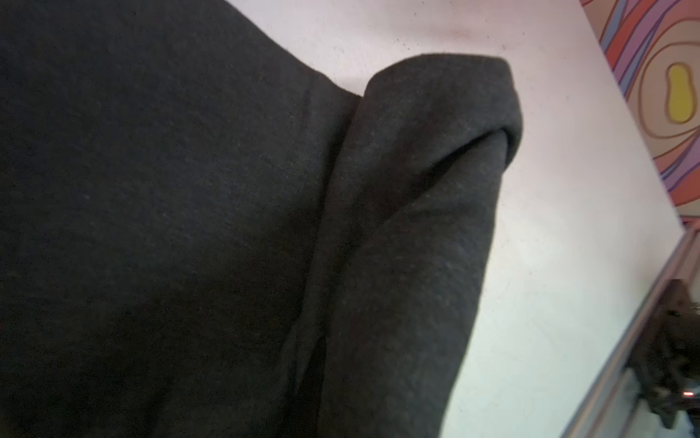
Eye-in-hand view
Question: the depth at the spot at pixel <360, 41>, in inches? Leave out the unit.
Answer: 7.1

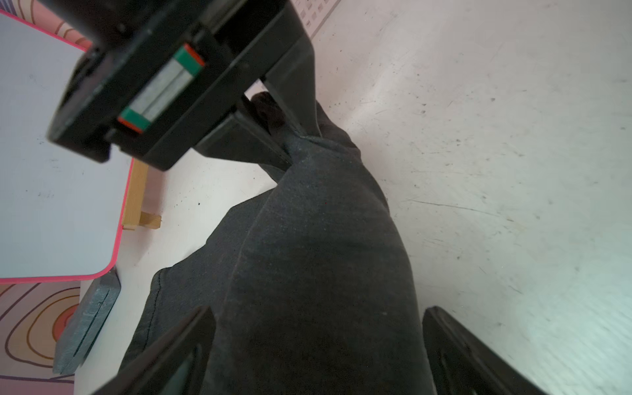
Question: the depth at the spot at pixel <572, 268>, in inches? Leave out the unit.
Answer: 4.5

